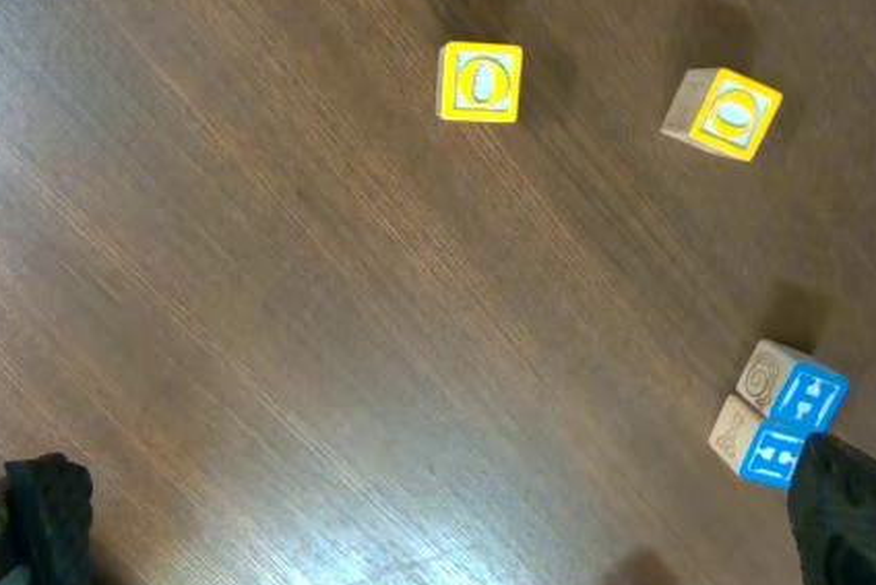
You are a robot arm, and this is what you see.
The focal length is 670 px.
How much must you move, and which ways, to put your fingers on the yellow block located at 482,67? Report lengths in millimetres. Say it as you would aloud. Right twenty-five millimetres / up twenty-one millimetres / forward two hundred one millimetres.
